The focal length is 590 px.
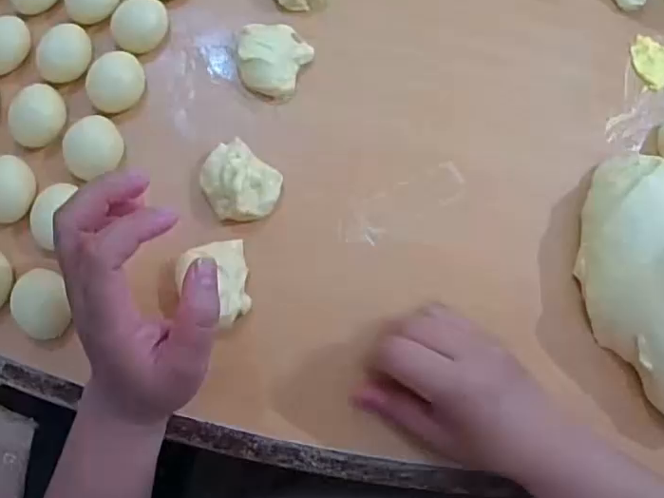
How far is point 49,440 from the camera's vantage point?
1.070 ft

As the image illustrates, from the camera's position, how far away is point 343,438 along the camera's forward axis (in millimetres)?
342

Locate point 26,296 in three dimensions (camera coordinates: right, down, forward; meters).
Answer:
(-0.189, 0.032, 0.324)

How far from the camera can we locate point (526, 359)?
361 millimetres

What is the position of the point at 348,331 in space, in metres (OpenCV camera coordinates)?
(0.009, 0.050, 0.351)

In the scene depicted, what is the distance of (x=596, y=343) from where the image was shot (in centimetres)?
36.5

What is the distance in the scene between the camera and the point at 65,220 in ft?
0.80

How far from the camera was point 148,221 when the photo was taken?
9.30 inches

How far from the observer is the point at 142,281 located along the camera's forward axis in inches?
13.81

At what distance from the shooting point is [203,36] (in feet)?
1.26

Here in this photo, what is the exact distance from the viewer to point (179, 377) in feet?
0.89
